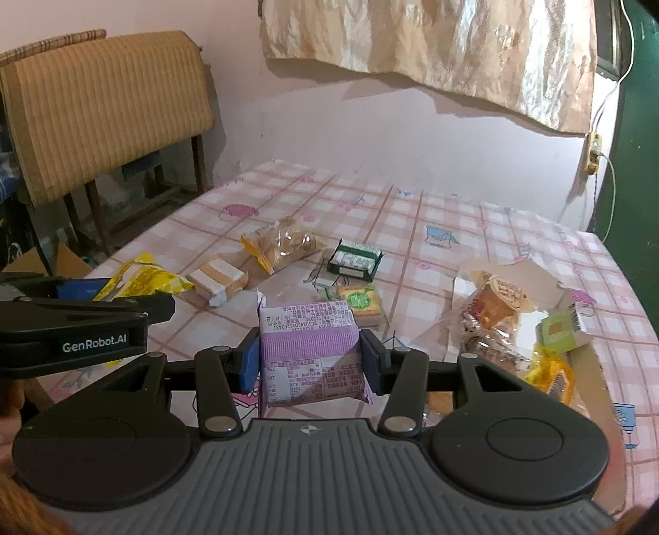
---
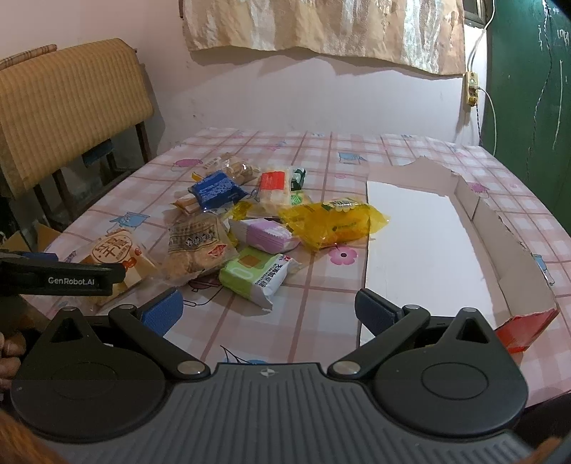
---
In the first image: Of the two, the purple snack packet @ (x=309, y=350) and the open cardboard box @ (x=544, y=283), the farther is the open cardboard box.
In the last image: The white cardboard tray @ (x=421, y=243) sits 29.0 centimeters from the camera.
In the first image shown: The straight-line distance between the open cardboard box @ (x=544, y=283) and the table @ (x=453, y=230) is 19.2 centimeters.
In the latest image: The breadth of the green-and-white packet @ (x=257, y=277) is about 5.3 centimeters.
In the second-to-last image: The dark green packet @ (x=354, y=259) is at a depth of 35.5 centimeters.
